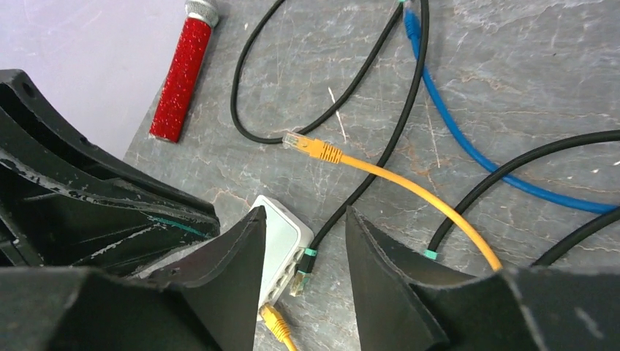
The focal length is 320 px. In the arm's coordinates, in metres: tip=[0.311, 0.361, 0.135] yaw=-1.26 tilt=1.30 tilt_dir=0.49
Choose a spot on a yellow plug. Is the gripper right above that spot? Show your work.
Yellow plug: pixel (272, 317)
Going straight down, the gripper lands at: (394, 245)
Error right in the image: about -0.109 m
Error up in the image: about -0.056 m
Image right, in the arm's axes = (cos(yaw), sin(yaw)) = (cos(-1.26), sin(-1.26)) = (0.306, -0.952)
Image up, in the arm's axes = (-sin(yaw), cos(yaw)) = (0.952, 0.306)
Move = error right * image right + error up * image up = -0.109 * (0.306, -0.952) + (-0.056) * (0.952, 0.306) = (-0.087, 0.087) m
Target = tip + move = (0.311, 0.361) + (-0.087, 0.087) = (0.224, 0.448) m
Length of the move = sqrt((-0.087)^2 + 0.087^2) = 0.123 m
Lined up (within 0.02 m)? 0.123 >= 0.02, so no
